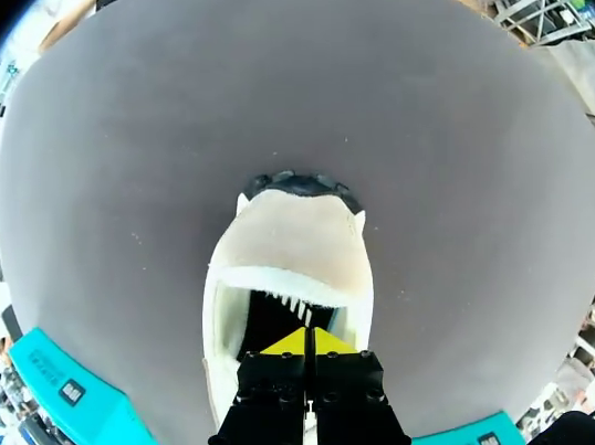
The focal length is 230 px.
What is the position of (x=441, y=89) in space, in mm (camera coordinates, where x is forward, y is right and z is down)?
(155, 126, -122)

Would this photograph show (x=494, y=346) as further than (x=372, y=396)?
Yes

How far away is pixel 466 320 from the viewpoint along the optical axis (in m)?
0.19

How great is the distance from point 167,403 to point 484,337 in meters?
0.45

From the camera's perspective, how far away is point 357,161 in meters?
0.17

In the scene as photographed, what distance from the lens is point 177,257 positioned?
0.19m

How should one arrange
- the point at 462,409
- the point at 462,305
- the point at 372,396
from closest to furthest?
the point at 372,396 < the point at 462,305 < the point at 462,409

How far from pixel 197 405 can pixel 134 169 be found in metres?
0.30

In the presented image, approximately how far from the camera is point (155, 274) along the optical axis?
7.58 inches

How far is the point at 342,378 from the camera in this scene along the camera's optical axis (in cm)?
6.8

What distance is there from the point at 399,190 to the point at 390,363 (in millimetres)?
176

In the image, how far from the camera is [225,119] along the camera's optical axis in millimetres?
169

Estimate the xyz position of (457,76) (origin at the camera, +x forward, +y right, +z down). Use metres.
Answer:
(0.151, 0.147, -0.144)

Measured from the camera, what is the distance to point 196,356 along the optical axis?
0.21m

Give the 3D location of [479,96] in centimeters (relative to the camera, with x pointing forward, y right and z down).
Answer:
(15.2, 17.4, -12.9)

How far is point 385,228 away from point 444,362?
0.19 metres

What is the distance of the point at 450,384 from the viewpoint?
0.667ft

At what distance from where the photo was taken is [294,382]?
6.6 centimetres

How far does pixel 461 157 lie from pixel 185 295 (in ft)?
0.92

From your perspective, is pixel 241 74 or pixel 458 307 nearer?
pixel 241 74

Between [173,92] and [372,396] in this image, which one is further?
[173,92]

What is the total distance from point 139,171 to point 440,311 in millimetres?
317

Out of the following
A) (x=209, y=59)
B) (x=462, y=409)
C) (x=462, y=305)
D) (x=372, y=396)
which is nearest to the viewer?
(x=372, y=396)
